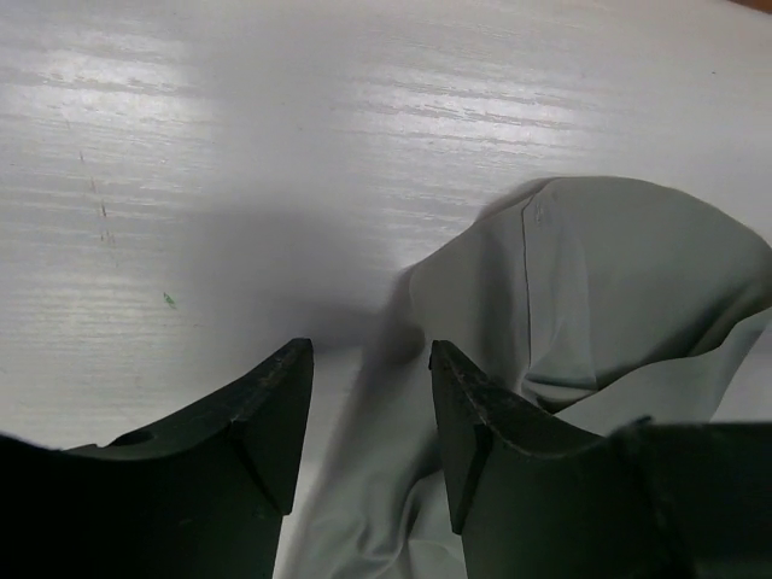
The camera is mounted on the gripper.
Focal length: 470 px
How much farther forward along the approach axis is the cloth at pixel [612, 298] than the fingertips, in millimeters? Reply in plain English.
=> The forward distance from the fingertips along the gripper's pointing direction to the cloth is 26 mm.
to reach the cloth do the jaws go right?
=> yes
